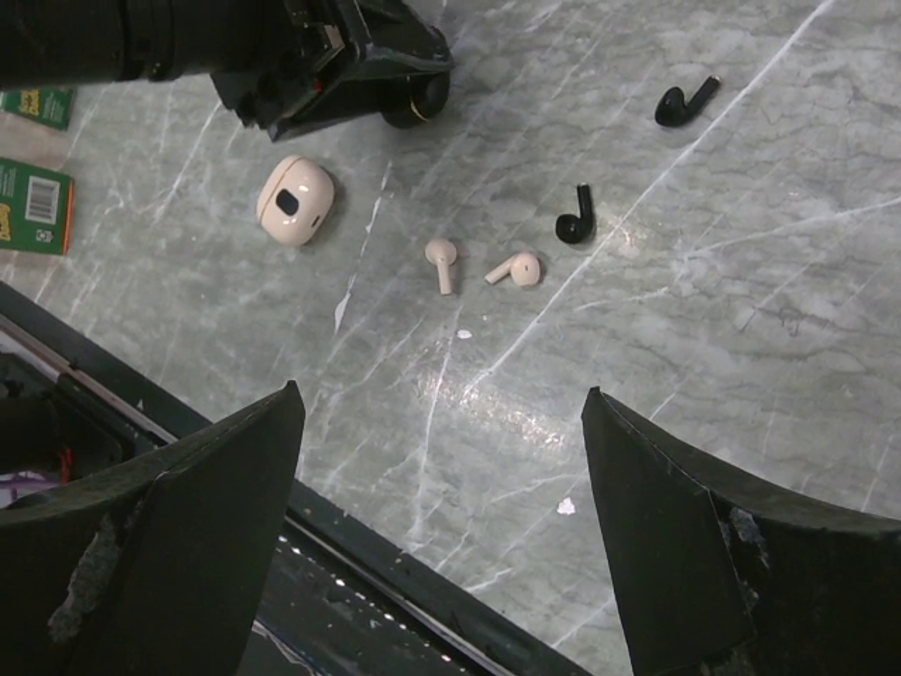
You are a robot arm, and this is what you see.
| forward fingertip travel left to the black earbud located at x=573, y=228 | 13.7 cm. |
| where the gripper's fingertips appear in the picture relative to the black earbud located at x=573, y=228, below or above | Below. |
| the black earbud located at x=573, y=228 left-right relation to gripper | Right. |
